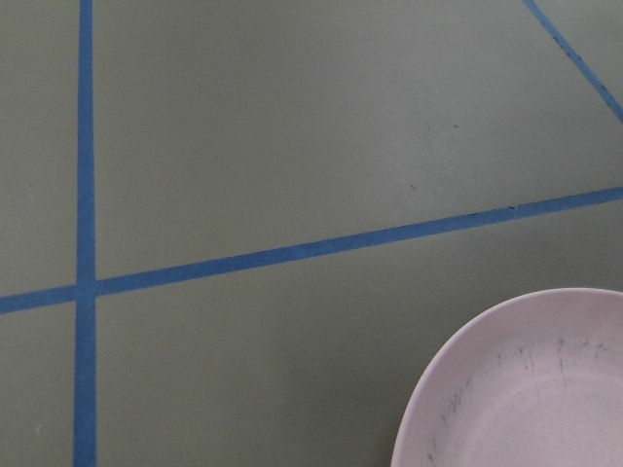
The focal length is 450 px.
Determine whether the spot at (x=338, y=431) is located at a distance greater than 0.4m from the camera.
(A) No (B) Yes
(A)
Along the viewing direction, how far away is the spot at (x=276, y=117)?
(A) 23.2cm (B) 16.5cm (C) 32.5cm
(C)
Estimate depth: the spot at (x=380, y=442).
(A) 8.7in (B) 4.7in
(A)
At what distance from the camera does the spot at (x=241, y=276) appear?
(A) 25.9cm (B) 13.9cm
(A)
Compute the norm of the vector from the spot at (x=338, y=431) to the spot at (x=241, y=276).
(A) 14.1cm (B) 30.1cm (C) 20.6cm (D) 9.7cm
(D)
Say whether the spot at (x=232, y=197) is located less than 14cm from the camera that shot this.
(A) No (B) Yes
(A)
